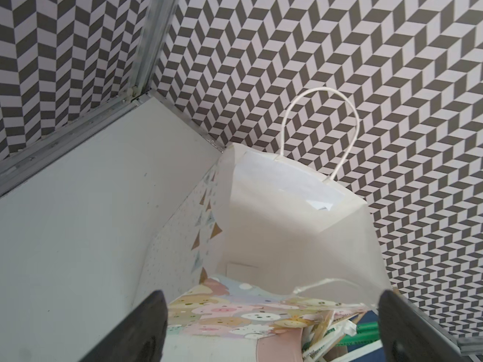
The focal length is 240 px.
The paper gift bag seen at (288, 219) sits 273 millimeters from the gripper's fingertips.
